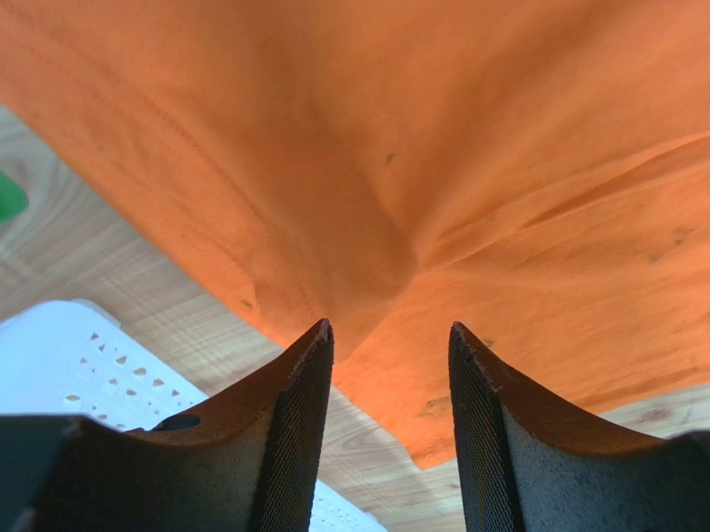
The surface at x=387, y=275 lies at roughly 18.8 centimeters from the camera.
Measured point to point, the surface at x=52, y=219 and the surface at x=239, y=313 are 7.5 centimeters apart.
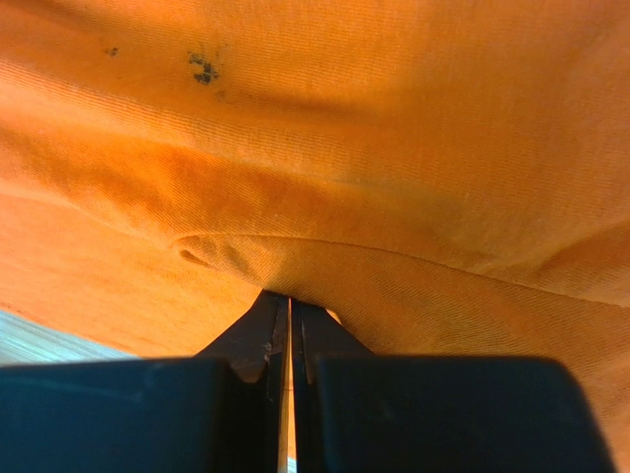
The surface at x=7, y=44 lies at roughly 10.7 centimeters from the camera.
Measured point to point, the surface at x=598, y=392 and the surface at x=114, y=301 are 20.0 centimeters apart.
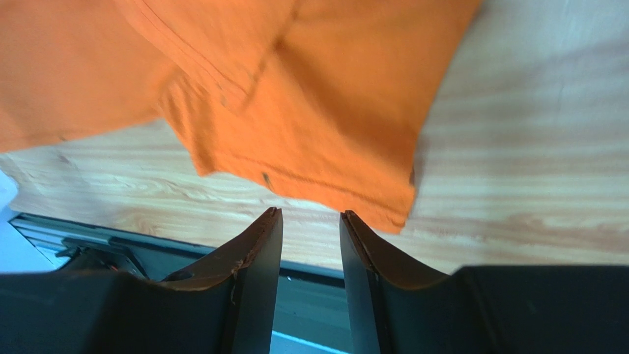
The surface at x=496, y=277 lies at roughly 3.4 centimeters from the camera.
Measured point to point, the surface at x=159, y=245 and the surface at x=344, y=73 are 35.9 centimeters apart.
